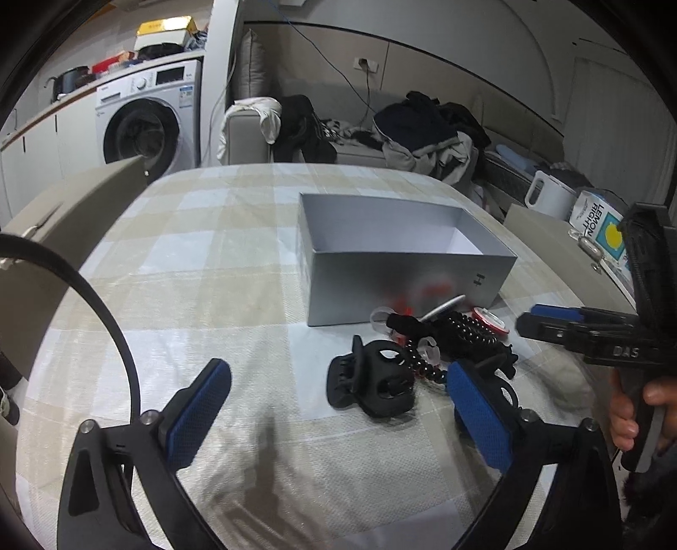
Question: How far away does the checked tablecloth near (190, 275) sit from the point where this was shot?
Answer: Depth: 20.9 cm.

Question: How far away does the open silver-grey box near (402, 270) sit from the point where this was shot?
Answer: Depth: 16.9 cm.

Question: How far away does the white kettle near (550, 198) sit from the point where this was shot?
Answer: Depth: 67.2 cm.

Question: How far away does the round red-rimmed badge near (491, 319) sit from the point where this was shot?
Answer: Depth: 20.7 cm.

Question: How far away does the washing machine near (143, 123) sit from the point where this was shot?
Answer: Depth: 80.3 cm.

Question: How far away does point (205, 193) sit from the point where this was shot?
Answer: Depth: 35.1 cm.

